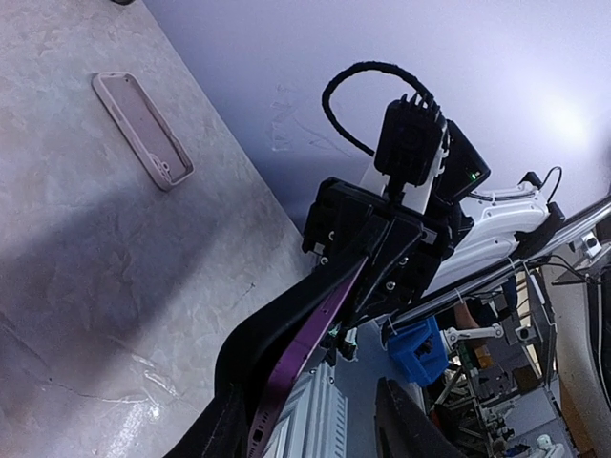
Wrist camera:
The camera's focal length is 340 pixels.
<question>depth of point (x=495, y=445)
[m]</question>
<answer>2.45 meters or so.</answer>
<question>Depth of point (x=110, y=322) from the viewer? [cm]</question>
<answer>It's about 20 centimeters away.</answer>
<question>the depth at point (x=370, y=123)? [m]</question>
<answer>The camera is 0.61 meters from point (x=370, y=123).</answer>
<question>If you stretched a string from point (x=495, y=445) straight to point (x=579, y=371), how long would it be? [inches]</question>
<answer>The distance is about 95 inches.</answer>
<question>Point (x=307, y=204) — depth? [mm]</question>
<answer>That's 692 millimeters.</answer>
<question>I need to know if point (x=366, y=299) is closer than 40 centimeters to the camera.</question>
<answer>Yes</answer>
